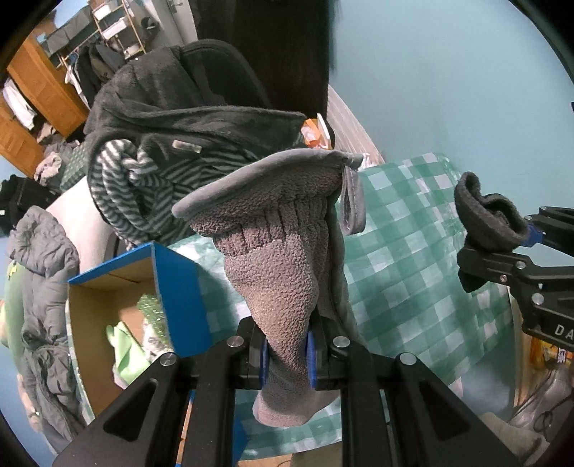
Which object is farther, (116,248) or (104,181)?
(116,248)

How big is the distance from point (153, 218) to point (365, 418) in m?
0.559

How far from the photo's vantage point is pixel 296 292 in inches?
3.16

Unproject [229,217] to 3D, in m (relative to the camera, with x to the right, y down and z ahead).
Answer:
(-0.020, -0.009, 0.078)

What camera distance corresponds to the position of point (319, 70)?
770 millimetres

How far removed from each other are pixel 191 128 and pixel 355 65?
2.062 feet

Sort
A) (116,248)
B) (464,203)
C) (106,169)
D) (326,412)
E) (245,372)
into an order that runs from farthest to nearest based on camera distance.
(116,248) → (106,169) → (326,412) → (464,203) → (245,372)

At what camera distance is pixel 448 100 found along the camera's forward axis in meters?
0.294

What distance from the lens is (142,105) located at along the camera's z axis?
0.312 m

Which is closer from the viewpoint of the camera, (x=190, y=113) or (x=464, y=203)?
(x=464, y=203)

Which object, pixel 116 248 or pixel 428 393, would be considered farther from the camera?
pixel 116 248

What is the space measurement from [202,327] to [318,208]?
10.53 inches

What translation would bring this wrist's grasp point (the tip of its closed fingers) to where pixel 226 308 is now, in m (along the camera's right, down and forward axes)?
(-0.087, 0.064, 0.177)

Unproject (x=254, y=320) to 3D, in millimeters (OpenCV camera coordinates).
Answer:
(-14, 34, 91)

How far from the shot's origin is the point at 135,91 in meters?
0.291

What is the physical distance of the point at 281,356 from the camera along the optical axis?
0.269 feet

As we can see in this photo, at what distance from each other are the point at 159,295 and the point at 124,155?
0.315 meters

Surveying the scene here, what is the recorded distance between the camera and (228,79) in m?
0.341

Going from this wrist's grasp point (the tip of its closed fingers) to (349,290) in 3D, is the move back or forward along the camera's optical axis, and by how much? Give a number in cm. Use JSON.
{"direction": "forward", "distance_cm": 16.9}

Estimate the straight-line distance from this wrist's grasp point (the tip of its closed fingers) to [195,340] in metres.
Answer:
0.183

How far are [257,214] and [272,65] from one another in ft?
3.162

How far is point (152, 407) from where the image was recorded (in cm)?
4.1

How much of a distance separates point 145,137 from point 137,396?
46.1cm

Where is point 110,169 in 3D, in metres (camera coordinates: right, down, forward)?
(-0.345, -0.142, 0.314)

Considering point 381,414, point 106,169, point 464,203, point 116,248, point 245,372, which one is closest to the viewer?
point 381,414

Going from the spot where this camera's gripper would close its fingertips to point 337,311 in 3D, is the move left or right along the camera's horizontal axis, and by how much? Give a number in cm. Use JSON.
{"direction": "right", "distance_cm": 2.7}

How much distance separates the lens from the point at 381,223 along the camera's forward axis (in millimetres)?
325
